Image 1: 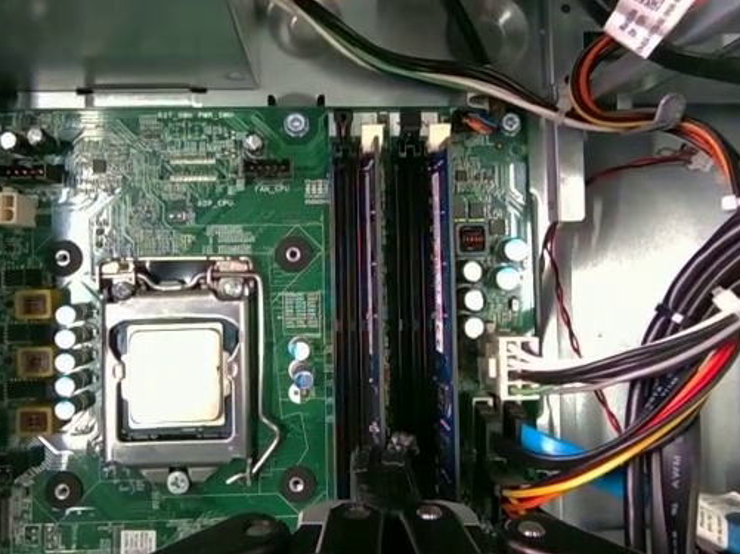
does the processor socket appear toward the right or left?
Left
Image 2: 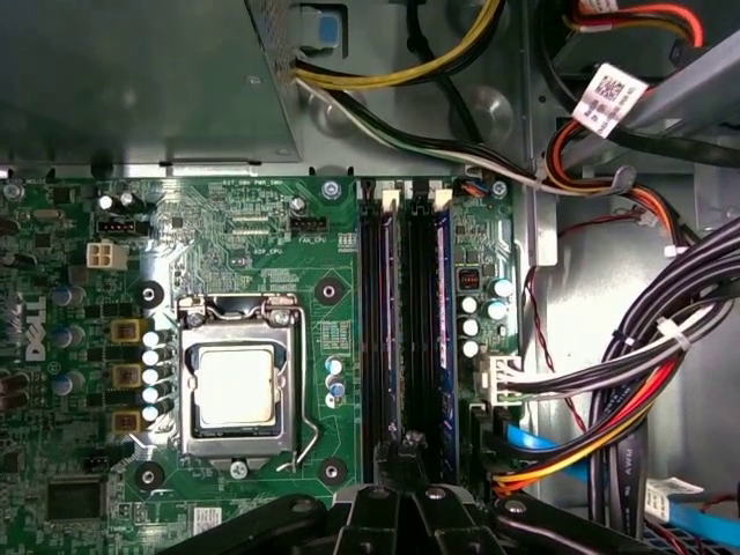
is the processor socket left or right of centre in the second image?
Left
